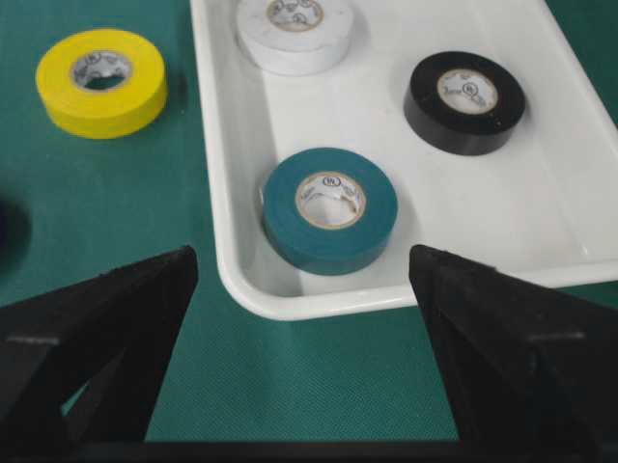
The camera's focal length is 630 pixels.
Query: From where the camera stands, is the spot at pixel 175,438 or the spot at pixel 42,355 closer? Answer in a sentence.
Result: Of the spot at pixel 175,438 and the spot at pixel 42,355, the one in front from the camera's view is the spot at pixel 42,355.
Query: Distance, the spot at pixel 42,355 to the spot at pixel 519,110? Answer in a sentence.
Result: In the real scene, the spot at pixel 42,355 and the spot at pixel 519,110 are separated by 34.3 cm, point to point.
Query: I'm wondering how far the spot at pixel 460,18 is from the spot at pixel 345,284. Answer in a sentence.
Result: Taking depth into account, the spot at pixel 345,284 and the spot at pixel 460,18 are 23.3 cm apart.
Query: Would the spot at pixel 345,284 be farther from the viewpoint than the spot at pixel 442,68? True or false?
Result: False.
Query: Between the spot at pixel 210,177 and the spot at pixel 175,438, what's the distance? Answer in a sentence.
Result: Taking depth into account, the spot at pixel 210,177 and the spot at pixel 175,438 are 12.4 cm apart.
